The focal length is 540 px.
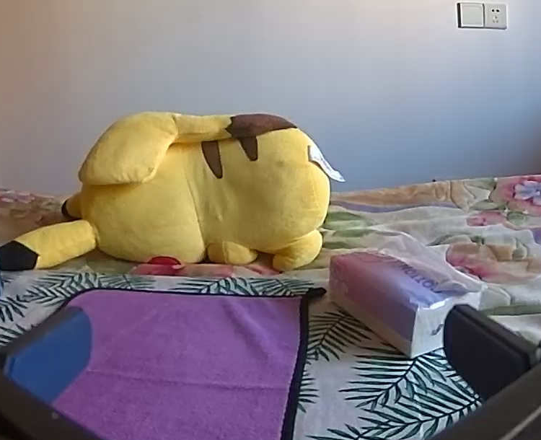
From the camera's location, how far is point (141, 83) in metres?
1.738

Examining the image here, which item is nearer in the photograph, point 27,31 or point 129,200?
point 129,200

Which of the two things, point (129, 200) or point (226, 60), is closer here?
point (129, 200)

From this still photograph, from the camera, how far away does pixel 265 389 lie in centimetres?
42.6

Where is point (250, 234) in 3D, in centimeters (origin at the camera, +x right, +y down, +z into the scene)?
(-2.8, 2.0, 75.3)

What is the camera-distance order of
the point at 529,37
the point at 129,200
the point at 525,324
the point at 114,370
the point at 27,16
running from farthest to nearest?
the point at 27,16, the point at 529,37, the point at 129,200, the point at 525,324, the point at 114,370

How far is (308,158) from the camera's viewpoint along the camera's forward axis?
2.454ft

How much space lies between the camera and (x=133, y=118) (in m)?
0.769

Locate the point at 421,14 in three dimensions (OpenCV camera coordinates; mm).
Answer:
(481, -646, 1560)

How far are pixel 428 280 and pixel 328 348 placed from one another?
11.4 cm

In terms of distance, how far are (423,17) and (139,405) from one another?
59.84 inches

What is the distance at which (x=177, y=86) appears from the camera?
1.726 m

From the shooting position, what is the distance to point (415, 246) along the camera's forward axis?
0.529 metres

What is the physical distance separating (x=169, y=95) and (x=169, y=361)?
1400mm

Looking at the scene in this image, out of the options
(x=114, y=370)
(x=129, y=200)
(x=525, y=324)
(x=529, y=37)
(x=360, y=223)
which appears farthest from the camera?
(x=529, y=37)

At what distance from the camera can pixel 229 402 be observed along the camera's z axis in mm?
412

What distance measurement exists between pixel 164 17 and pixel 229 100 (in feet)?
1.181

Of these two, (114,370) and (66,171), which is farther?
(66,171)

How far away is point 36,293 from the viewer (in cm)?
61.2

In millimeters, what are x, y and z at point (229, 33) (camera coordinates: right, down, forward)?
(-132, -601, 1652)

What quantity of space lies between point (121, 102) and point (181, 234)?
1.168 m

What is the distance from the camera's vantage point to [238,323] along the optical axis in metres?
0.540

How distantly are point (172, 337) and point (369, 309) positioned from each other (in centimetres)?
19.7
